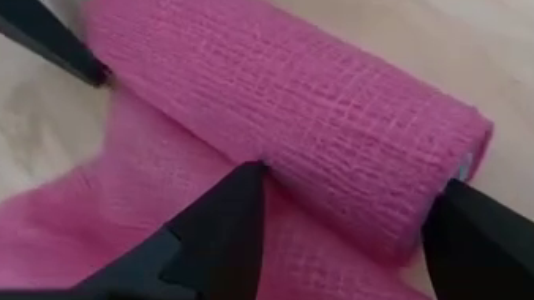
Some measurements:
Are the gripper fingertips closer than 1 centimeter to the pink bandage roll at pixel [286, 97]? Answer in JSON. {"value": false}
